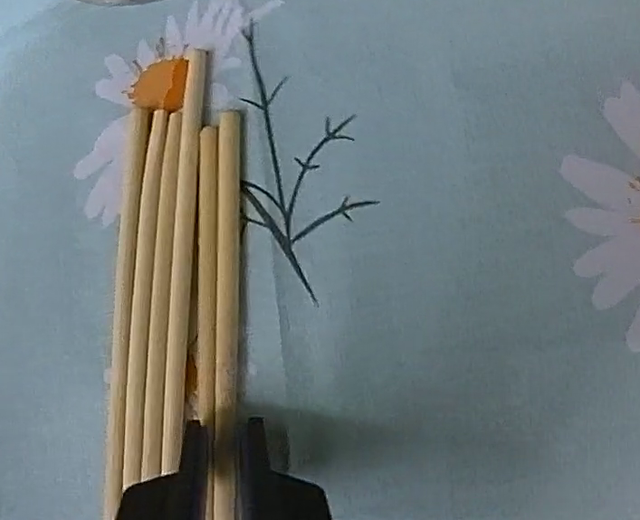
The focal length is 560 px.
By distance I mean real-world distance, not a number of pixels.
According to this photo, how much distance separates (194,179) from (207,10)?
49 mm

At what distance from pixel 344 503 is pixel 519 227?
7.3 cm

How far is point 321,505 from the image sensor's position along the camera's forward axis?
3.56 inches

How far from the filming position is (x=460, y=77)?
0.404ft

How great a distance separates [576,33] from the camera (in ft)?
0.385

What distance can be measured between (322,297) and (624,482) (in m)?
0.084

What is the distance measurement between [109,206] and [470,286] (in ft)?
0.306

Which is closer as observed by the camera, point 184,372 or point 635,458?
point 635,458

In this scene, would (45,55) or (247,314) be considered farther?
(45,55)

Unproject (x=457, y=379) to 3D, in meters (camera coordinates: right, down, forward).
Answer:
(0.031, 0.025, 0.117)

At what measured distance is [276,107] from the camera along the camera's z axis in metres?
0.132

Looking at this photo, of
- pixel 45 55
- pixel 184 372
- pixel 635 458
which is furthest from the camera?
pixel 45 55

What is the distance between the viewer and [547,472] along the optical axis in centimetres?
11.0

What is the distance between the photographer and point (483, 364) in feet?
0.382

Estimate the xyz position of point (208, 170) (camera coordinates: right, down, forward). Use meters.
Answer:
(-0.027, -0.022, 0.134)

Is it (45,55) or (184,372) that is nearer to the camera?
(184,372)

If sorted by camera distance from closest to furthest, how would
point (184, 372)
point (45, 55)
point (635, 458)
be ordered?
point (635, 458), point (184, 372), point (45, 55)

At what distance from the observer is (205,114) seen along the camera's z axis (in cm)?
13.7

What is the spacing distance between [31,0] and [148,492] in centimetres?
16.2

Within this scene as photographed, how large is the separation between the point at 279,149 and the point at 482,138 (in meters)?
0.048

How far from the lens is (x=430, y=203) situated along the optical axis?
122 millimetres

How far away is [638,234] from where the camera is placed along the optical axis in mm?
111

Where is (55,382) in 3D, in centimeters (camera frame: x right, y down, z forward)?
(-7.3, 3.4, 14.0)
